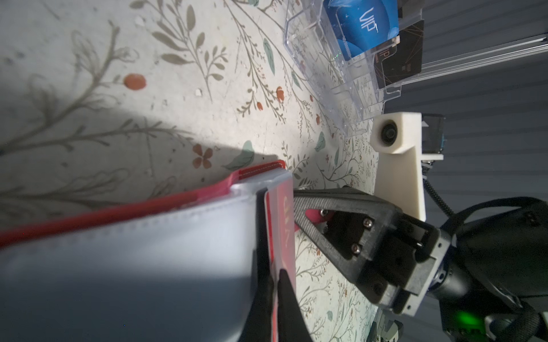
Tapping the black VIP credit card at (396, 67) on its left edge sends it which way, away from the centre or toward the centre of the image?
Away from the centre
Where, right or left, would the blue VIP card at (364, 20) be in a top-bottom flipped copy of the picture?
Right
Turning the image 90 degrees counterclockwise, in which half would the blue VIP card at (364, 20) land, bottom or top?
Top
